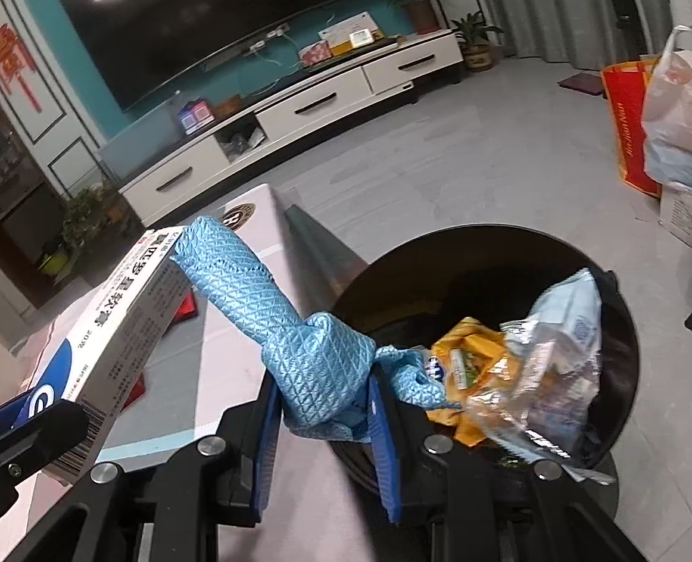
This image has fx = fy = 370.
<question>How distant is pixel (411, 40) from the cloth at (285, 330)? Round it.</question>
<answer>~2.15 m</answer>
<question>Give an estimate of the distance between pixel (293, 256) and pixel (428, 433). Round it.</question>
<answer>~0.33 m</answer>
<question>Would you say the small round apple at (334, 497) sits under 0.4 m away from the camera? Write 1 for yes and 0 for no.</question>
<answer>The camera can't see the small round apple from here.</answer>
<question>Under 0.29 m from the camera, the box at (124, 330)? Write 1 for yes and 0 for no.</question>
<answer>1</answer>
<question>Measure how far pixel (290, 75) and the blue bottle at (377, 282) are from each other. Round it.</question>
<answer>No blue bottle in view, so I can't say.</answer>
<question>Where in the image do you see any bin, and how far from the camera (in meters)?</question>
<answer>(624, 348), 0.18 m</answer>
